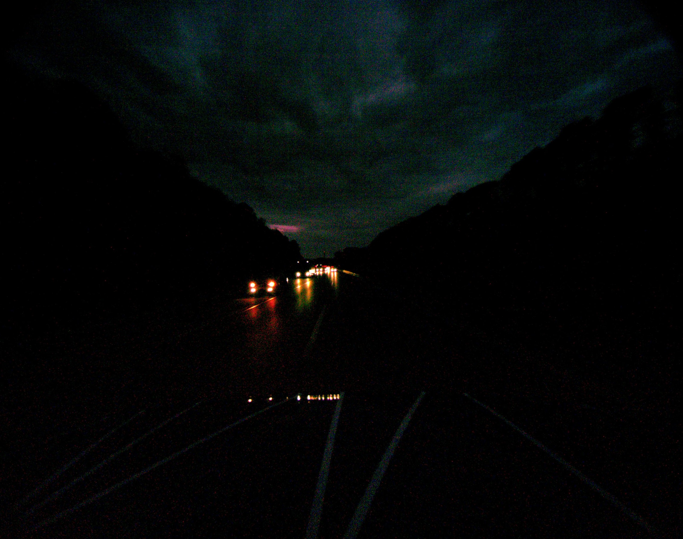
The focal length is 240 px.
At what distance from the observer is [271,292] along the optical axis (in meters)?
15.9

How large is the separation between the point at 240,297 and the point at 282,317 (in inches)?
329

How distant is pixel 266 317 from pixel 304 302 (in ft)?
12.6

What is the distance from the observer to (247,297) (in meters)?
15.9

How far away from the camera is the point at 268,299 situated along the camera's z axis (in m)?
14.1

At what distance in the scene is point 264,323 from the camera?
305 inches

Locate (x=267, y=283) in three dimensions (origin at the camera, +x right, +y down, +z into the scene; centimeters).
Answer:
(-505, 78, 1600)

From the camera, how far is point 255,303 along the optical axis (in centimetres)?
1272

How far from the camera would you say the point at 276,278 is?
1794 centimetres

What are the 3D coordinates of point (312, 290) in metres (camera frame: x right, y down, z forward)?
(-2.46, 1.45, 19.42)

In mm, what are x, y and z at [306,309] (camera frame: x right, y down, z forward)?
(-1562, 1578, 10177)

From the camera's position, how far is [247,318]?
8.69m

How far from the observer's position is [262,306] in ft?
38.1

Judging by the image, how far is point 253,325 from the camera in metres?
7.43
